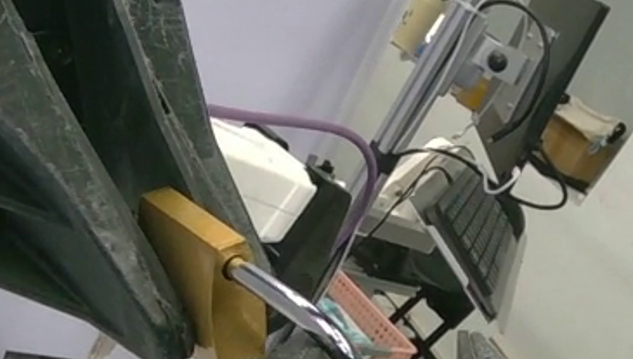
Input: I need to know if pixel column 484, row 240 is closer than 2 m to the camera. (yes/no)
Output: yes
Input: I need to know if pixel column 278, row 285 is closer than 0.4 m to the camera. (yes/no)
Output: yes
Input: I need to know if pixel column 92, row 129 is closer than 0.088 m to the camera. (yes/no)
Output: no
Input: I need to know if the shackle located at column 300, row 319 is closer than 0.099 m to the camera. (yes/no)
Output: no
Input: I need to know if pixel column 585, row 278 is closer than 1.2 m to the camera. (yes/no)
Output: no
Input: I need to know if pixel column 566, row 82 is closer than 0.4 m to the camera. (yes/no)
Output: no
